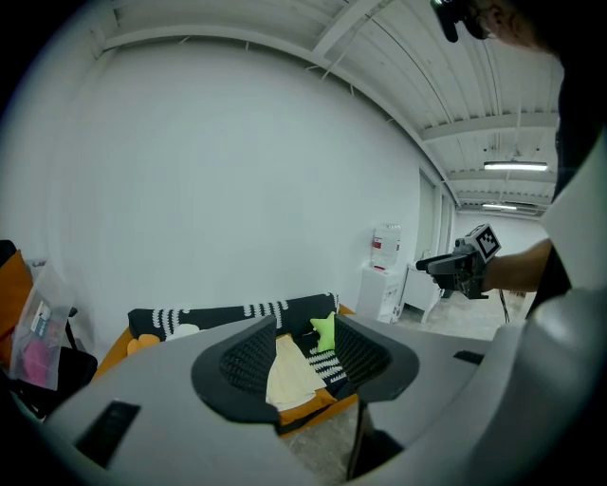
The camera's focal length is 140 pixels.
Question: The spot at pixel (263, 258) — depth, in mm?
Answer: Depth: 950 mm.

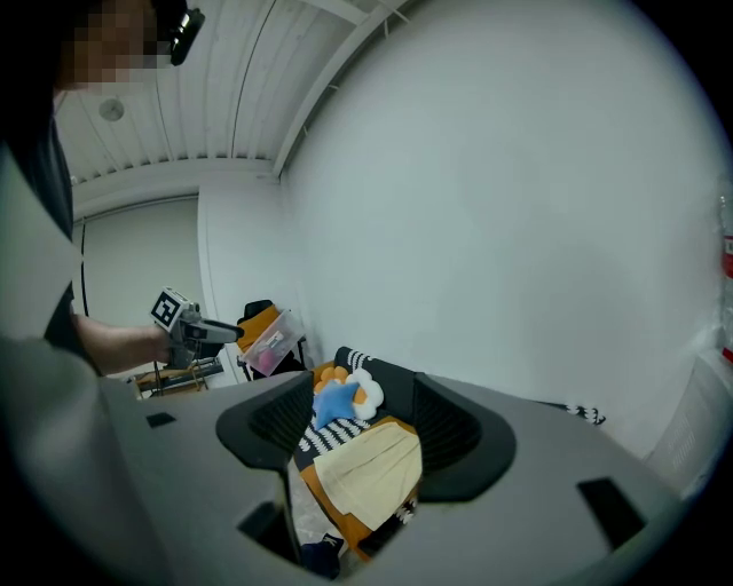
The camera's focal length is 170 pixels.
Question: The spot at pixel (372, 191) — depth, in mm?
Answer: Depth: 925 mm.

